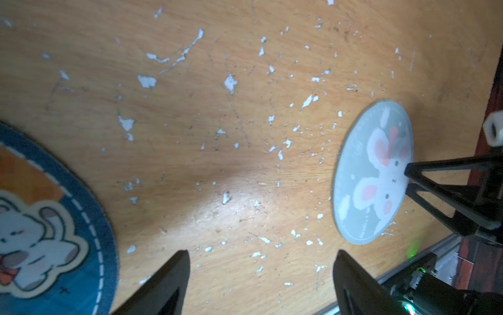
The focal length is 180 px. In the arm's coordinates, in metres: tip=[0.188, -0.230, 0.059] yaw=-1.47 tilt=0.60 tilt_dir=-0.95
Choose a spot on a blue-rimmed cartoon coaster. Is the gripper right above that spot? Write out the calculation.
Blue-rimmed cartoon coaster: at (371, 183)
Spot straight below the gripper: (221, 216)
Offset right in the picture ≈ 0.193 m
Offset up in the picture ≈ -0.005 m (measured in the arm's xy plane; from this camera angle, the point appears above the landing spot)
Picture right, in the arm's axes = (cos(yaw), sin(yaw)) = (cos(-1.47), sin(-1.47)) = (0.101, -0.995)
Picture up, in the arm's axes = (-sin(yaw), cos(yaw)) = (0.995, 0.101)
Move = offset right × picture right + offset up × picture up = 0.193 × (0.101, -0.995) + (-0.005) × (0.995, 0.101) = (0.015, -0.193) m
Goal = tip + move = (0.188, -0.230) + (0.015, -0.193) = (0.203, -0.423) m
Length of the move = √(0.015² + (-0.193)²) = 0.194 m
Lined up (within 0.02 m)? 0.194 ≥ 0.02, so no
